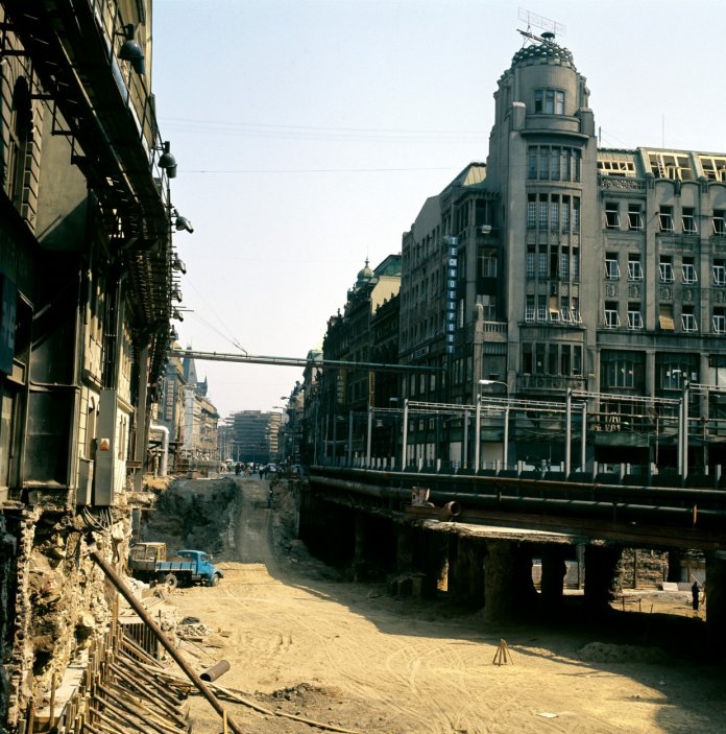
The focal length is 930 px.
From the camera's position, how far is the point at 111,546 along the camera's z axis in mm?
29594

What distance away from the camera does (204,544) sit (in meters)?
69.3

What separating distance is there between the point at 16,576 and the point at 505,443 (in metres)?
42.4

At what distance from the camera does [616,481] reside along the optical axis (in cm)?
3588

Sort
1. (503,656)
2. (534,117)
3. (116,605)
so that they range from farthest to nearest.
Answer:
1. (534,117)
2. (503,656)
3. (116,605)

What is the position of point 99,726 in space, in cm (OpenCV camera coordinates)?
(-562, 765, 1980)

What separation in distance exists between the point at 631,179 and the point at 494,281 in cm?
1386

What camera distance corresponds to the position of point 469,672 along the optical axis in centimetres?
3020

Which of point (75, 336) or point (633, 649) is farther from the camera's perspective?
point (633, 649)

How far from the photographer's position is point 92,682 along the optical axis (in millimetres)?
20719

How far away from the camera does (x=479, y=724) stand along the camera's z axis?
981 inches

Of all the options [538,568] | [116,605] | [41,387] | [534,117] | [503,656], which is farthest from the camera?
[534,117]

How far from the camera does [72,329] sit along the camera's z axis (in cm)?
2067

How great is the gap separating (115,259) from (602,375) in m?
53.4

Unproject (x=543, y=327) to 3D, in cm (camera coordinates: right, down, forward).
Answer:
(1410, -309, 7231)

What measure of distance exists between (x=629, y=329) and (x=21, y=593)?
6442 cm

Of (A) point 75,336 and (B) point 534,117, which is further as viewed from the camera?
(B) point 534,117

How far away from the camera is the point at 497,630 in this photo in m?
37.2

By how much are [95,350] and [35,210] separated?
487 centimetres

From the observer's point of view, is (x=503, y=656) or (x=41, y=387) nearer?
(x=41, y=387)

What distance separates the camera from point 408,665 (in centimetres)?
3159

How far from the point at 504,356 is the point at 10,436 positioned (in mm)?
55970

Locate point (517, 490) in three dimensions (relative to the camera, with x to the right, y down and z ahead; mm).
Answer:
(6715, 5336, 40250)
